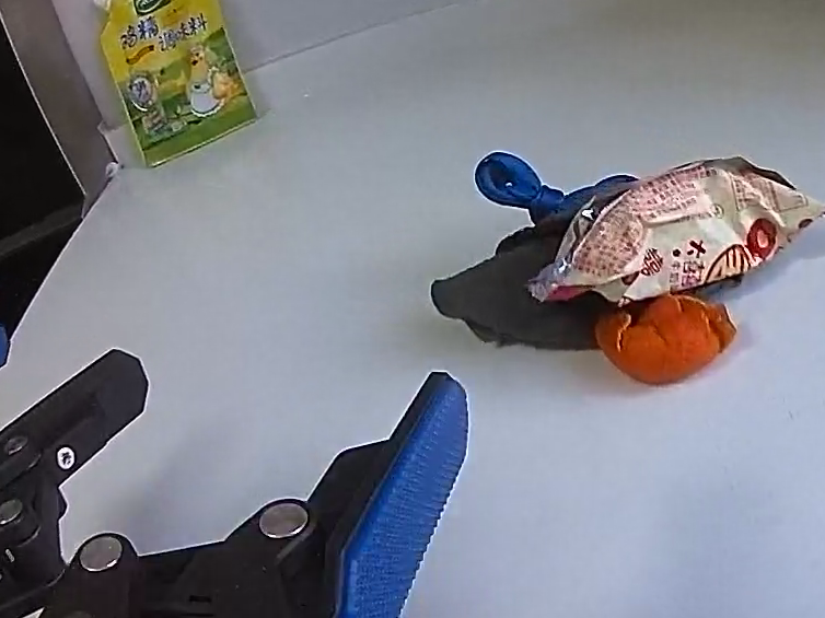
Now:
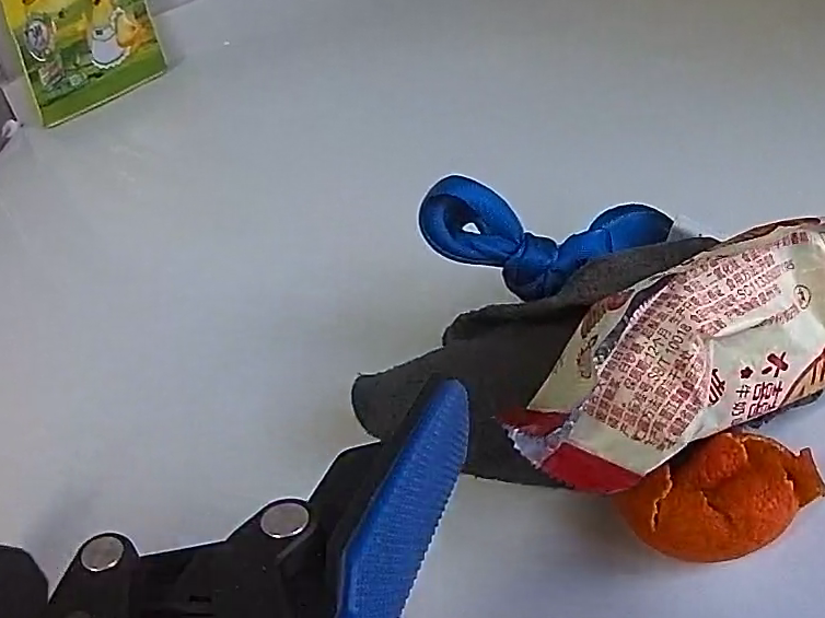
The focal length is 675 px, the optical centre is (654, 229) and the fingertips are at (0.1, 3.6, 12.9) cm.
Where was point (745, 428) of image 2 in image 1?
[680, 292]
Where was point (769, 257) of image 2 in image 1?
[690, 184]
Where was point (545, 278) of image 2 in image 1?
[555, 211]
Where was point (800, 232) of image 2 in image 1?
[712, 169]
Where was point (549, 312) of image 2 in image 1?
[553, 226]
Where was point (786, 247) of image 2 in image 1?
[703, 179]
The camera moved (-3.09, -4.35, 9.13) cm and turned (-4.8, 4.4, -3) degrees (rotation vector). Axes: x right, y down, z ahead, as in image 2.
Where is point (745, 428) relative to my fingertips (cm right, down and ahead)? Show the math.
In image 1: (680, 292)
Lens distortion: small
Without the rotation = (680, 292) rotated by (4.8, -4.4, 3) degrees = (626, 235)
Parallax in y = 235 - 428 = -193 px
Pixels from centre = 235 - 229 = 6 px
Depth = (focal length × move down - pixels from centre × move ahead) / parallax = (675 × (-4.35) - 6 × 9.13) / (-193) = (-2936.25 - 54.78) / (-193) = -2991.03 / (-193) = 15.5 cm
Right of the camera ≈ 2.2 cm
Down from the camera ≈ 4.7 cm
From the fingertips = (right, down, depth) - fingertips = (2.2, 4.7, 15.5) - (0.1, 3.6, 12.9) = (2.1, 1.1, 2.6) cm
Is that point where the fingertips would close? no
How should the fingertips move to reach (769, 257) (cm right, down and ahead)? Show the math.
In image 1: (690, 184)
Lens distortion: small
Without the rotation = (690, 184) rotated by (4.8, -4.4, 3) degrees = (642, 127)
Parallax in y = 127 - 257 = -130 px
Pixels from centre = 127 - 229 = -102 px
Depth = (focal length × move down - pixels from centre × move ahead) / parallax = (675 × (-4.35) - (-102) × 9.13) / (-130) = (-2936.25 - (-931.26)) / (-130) = -2004.99 / (-130) = 15.4 cm
Right of the camera = (x - centre x) × depth / focal length = (769 - 654) × 15.4 / 675 = 2.6 cm
Down from the camera = (y - centre y) × depth / focal length = (257 - 229) × 15.4 / 675 = 0.6 cm
From the fingertips = (right, down, depth) - fingertips = (2.6, 0.6, 15.4) - (0.1, 3.6, 12.9) = (2.5, -3.0, 2.5) cm
Is that point where the fingertips would close? no
